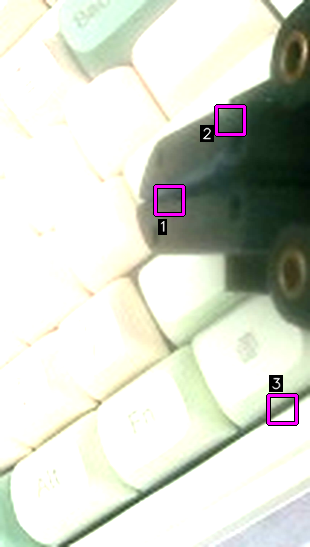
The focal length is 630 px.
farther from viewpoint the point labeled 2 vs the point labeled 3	point labeled 3
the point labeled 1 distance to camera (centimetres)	9.3
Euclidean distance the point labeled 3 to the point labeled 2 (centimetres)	5.2
